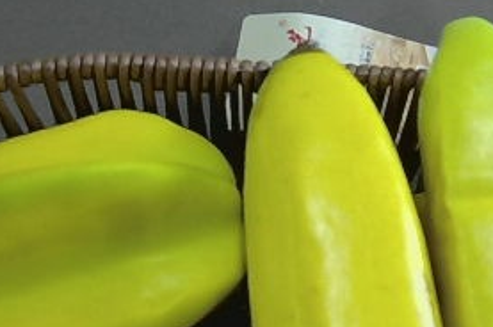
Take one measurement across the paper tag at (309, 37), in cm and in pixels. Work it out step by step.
Actual span: about 5.8 cm
Opposite edges: (239, 35), (421, 42)
Span in the image = sqrt((421 - 239)^2 + (42 - 35)^2) = 182 px
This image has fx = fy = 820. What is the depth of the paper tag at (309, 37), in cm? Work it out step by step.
Distance from the camera = focal length * actual span / span in the image = 820 * 5.8 / 182 = 26.1 cm
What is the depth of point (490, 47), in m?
0.19
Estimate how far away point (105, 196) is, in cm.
18.4
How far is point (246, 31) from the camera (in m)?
0.26
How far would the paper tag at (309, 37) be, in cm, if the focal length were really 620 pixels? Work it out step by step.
Distance from the camera = focal length * actual span / span in the image = 620 * 5.8 / 182 = 19.8 cm
